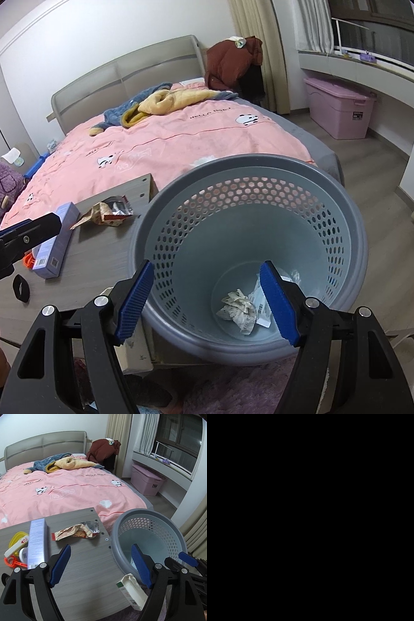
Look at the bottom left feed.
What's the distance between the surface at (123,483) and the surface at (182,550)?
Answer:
Estimated: 660 millimeters.
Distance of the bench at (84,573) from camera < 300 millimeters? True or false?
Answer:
True.
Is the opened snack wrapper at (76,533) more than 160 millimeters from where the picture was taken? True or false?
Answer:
True.
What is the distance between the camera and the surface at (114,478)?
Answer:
Roughly 818 millimeters.
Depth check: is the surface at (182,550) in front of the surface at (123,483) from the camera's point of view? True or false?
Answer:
True.
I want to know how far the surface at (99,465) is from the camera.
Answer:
That's 1073 millimeters.
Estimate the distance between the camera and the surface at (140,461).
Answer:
Depth: 1703 millimeters.
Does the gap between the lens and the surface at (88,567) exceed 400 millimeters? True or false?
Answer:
False.
